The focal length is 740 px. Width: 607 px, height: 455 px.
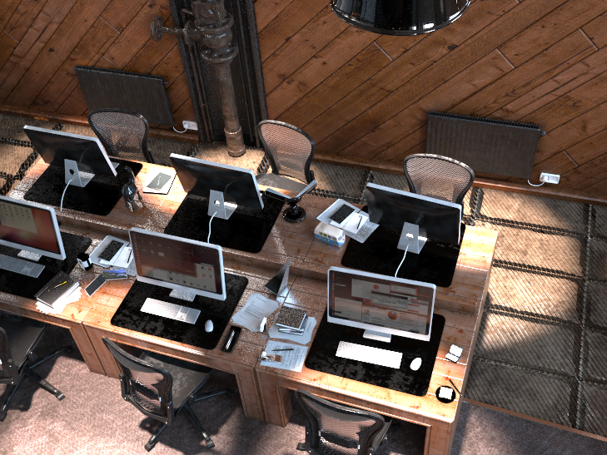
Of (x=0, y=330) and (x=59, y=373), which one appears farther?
(x=59, y=373)

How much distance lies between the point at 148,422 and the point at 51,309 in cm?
113

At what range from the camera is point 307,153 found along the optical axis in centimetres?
640

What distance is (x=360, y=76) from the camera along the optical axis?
22.2 feet

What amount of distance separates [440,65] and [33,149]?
4.49 metres

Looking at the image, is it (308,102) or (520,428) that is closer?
(520,428)

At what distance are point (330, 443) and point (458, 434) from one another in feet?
3.64

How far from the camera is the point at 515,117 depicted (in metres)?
6.58

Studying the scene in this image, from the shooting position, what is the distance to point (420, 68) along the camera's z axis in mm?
6513

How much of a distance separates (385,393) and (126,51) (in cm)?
447

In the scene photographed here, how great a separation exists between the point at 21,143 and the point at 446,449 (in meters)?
5.74

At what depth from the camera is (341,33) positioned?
6.50m

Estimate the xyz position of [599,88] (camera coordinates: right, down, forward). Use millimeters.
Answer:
(2460, -1157, 6127)

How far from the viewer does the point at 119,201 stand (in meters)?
6.31

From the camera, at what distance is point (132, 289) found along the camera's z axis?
5606mm

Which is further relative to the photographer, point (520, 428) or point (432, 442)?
point (520, 428)

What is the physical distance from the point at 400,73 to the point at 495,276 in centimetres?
199

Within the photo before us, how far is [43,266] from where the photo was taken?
5.81m

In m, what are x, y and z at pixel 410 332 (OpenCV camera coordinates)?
(0.72, 0.71, 5.00)

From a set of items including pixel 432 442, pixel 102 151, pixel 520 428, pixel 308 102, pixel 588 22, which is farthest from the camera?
pixel 308 102

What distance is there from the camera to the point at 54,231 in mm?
5594

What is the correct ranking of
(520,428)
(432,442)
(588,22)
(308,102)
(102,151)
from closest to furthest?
(432,442), (520,428), (588,22), (102,151), (308,102)

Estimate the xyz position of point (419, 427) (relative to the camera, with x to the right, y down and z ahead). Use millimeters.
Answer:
(857, 1485, 5460)
